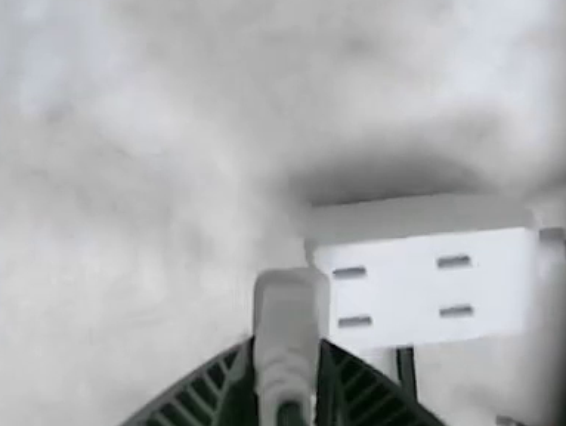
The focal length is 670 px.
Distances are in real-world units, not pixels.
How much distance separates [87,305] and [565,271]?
4.48 inches

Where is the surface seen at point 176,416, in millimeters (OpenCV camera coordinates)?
(-16, 31, 103)

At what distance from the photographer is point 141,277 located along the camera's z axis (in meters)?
0.155

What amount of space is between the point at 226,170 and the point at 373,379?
0.057 meters

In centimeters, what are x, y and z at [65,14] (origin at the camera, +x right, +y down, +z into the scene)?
(-4.1, -3.8, 13.0)

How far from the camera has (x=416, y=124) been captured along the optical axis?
0.464 feet

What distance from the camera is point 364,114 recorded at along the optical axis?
5.52 inches

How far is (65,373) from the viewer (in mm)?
166

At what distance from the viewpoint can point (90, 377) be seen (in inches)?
6.58

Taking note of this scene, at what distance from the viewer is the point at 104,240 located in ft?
0.495

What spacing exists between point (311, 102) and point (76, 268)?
66mm

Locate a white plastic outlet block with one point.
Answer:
(429, 286)

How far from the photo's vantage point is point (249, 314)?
160 mm

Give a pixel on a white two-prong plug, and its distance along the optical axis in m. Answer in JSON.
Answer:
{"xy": [288, 318], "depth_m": 0.117}

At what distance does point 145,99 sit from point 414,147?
2.25 inches

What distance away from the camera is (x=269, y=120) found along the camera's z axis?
0.460ft
